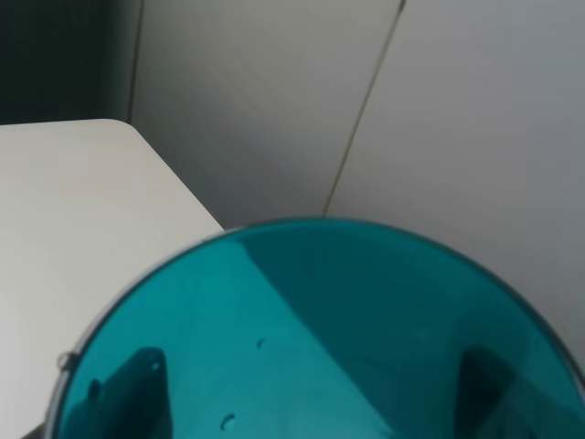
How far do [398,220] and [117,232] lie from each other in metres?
0.233

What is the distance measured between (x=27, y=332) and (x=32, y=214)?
0.113 m

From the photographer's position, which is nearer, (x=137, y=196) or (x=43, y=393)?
(x=43, y=393)

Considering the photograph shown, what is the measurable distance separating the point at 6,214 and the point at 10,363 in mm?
136

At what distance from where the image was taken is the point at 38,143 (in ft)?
1.637

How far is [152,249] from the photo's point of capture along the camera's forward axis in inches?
17.05

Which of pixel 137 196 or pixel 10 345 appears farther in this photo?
pixel 137 196

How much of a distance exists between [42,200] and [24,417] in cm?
18.9

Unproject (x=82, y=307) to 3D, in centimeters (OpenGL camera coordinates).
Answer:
(-14.1, -5.8, -37.5)

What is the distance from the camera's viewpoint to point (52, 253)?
0.404 meters

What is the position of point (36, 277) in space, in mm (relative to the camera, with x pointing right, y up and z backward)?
(-177, -39, -384)

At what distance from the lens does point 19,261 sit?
392mm

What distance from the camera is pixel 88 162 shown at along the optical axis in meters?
0.495

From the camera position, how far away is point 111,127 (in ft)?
1.789

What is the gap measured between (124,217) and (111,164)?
74 mm

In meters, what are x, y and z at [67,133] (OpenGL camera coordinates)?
(-0.211, 0.081, -0.521)

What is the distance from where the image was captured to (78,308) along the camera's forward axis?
374mm

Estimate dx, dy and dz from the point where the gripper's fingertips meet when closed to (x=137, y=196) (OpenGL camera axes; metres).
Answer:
(-0.136, 0.051, -0.357)

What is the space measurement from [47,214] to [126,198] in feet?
0.208

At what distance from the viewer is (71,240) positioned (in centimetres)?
41.8

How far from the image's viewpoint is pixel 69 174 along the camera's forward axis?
47.7 cm

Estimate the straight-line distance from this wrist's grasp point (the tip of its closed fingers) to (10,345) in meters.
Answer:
0.285
